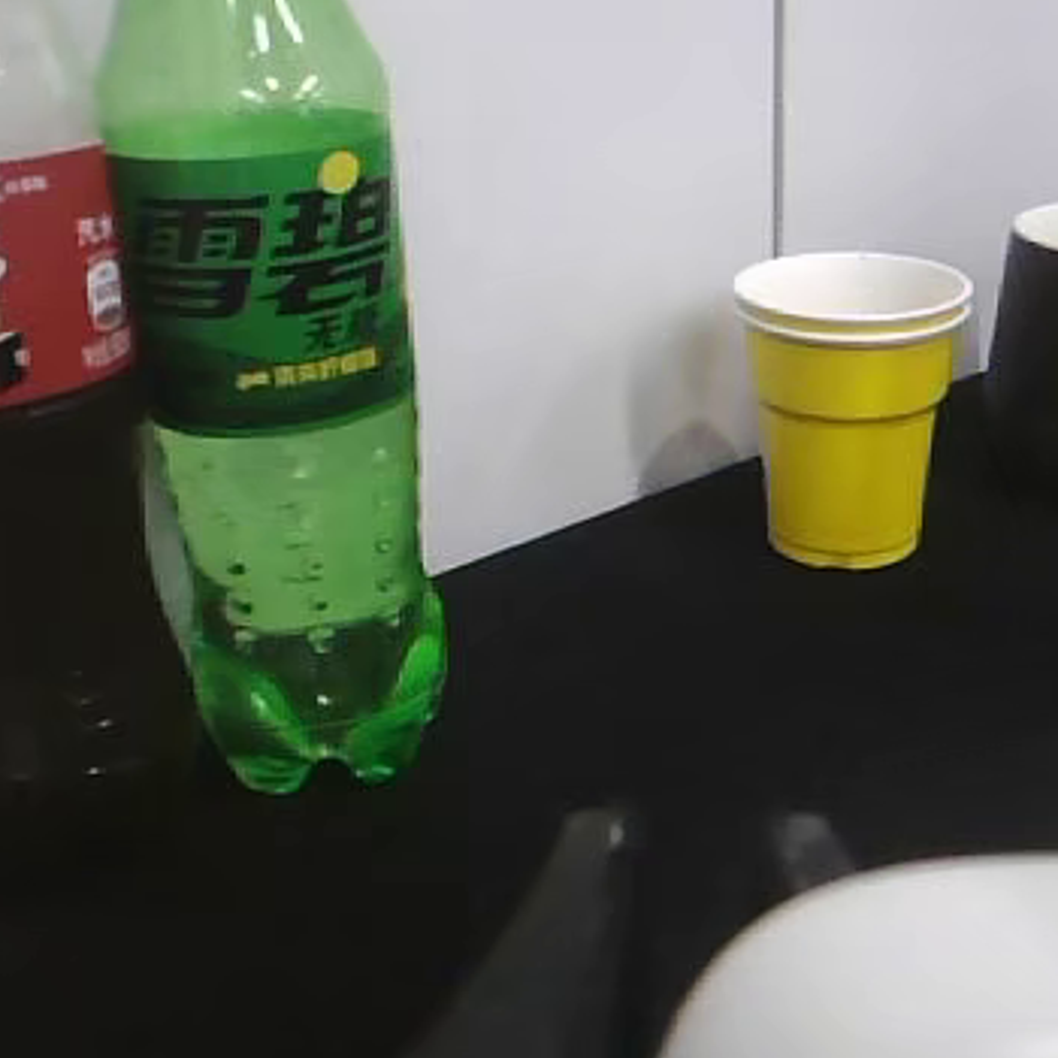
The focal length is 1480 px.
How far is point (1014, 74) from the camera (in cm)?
58.5
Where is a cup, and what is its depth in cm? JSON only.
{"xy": [853, 331], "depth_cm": 42.2}
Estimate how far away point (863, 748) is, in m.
0.365
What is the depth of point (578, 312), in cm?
47.3
